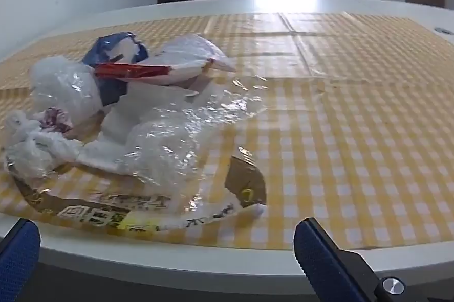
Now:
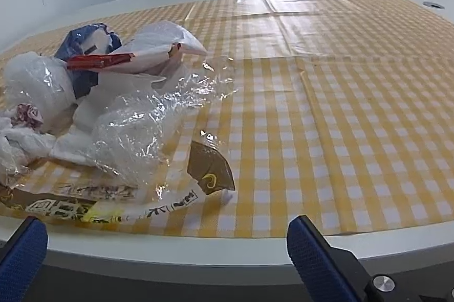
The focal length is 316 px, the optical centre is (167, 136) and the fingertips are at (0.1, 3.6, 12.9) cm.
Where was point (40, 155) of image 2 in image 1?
[67, 160]
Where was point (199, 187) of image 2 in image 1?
[237, 201]
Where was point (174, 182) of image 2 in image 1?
[207, 195]
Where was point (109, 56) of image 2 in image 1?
[140, 67]
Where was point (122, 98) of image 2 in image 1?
[157, 109]
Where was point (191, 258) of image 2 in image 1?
[227, 267]
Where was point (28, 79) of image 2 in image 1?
[56, 84]
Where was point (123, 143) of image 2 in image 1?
[162, 154]
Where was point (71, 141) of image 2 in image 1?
[100, 148]
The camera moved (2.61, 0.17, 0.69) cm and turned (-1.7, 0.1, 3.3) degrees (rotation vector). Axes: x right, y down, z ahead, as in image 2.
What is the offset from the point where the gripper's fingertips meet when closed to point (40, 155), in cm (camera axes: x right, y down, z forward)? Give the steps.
In image 1: (67, 160)
Lens distortion: too large to triangulate
Depth by eye ~ 27.6 cm
Right of the camera ~ -11.8 cm
Down from the camera ~ 1.7 cm
From the fingertips = (right, down, depth) - fingertips = (-11.8, 1.7, 27.6) - (0.1, 3.6, 12.9) = (-11.9, -1.9, 14.7) cm
Would closing now pinch that exact spot? no
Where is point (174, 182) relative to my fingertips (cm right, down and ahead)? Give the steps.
In image 1: (207, 195)
Lens distortion: small
With the camera's turn undone = (207, 195) rotated by (1.7, -0.1, -3.3) degrees = (209, 183)
Parallax in x = 209 - 174 = 35 px
Pixels from centre = 209 - 167 = 42 px
Depth = (focal length * move right - pixels from centre * move ahead) / parallax = (316 * 2.61 - 42 * 0.69) / 35 = (824.76 - 28.98) / 35 = 795.78 / 35 = 22.7 cm
Right of the camera = (x - centre x) * depth / focal length = (174 - 167) * 22.7 / 316 = 0.5 cm
Down from the camera = (y - centre y) * depth / focal length = (182 - 136) * 22.7 / 316 = 3.3 cm
From the fingertips = (right, down, depth) - fingertips = (0.5, 3.3, 22.7) - (0.1, 3.6, 12.9) = (0.4, -0.3, 9.8) cm
Would closing now pinch that exact spot? no
